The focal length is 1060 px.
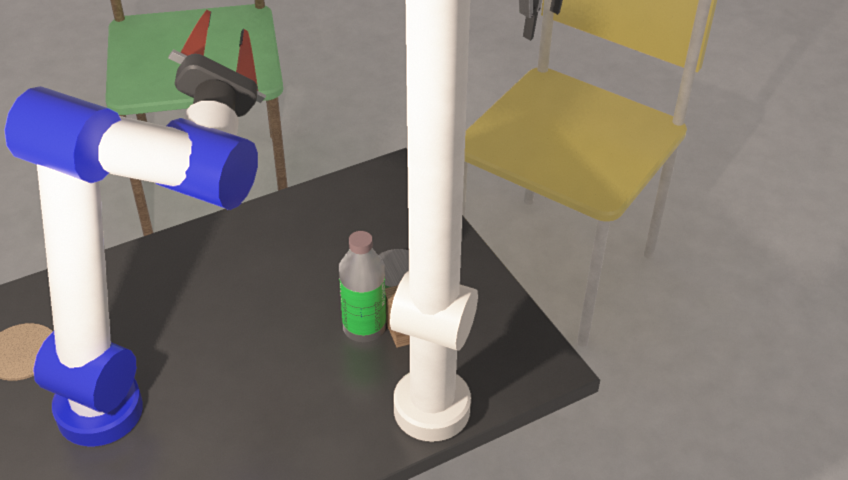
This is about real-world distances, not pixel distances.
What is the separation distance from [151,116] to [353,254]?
2.13 metres

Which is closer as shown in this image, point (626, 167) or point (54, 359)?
point (54, 359)

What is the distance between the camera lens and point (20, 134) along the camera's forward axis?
111.5cm

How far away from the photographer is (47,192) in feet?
3.78

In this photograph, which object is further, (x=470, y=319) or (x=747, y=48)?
(x=747, y=48)

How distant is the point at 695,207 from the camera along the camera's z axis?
305.5cm

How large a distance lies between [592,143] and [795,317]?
743 millimetres

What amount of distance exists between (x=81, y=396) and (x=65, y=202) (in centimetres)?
26.3

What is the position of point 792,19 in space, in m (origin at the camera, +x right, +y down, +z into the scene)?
(1.304, -0.780, 3.765)

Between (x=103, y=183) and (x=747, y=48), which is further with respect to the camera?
(x=747, y=48)

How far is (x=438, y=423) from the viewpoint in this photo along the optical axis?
133.4cm

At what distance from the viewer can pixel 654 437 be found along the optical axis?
2.48 meters

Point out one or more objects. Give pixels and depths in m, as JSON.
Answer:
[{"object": "bottle", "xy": [362, 290], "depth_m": 1.400}]

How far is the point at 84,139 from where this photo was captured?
1.10 meters

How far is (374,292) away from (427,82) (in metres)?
0.48

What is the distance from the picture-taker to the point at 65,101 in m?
1.12

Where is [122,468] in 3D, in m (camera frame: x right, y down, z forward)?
(-0.375, 0.284, 1.323)

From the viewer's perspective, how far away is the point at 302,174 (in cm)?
314.2
